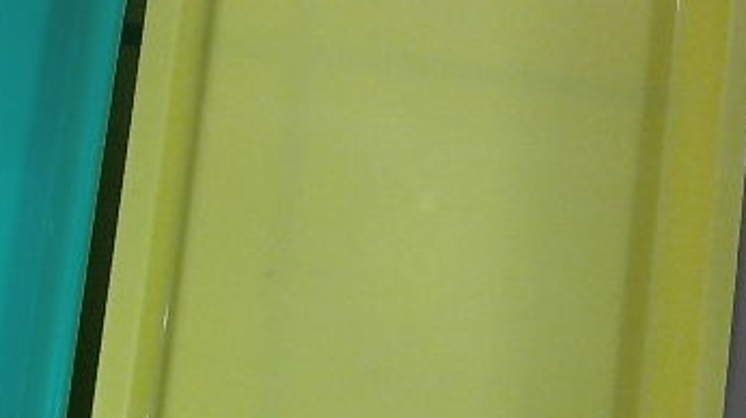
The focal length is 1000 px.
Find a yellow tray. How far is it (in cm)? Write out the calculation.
Location: (415, 350)
Edges: (128, 170), (735, 230)
Size in the image = √((735 − 128)² + (230 − 170)²) = 610 px
True size ≈ 26.0 cm
Distance = focal length × true size ÷ size in the image = 1000 × 26.0 ÷ 610 = 42.6 cm
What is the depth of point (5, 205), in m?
0.424
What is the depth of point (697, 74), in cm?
45.2
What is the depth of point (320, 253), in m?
0.440
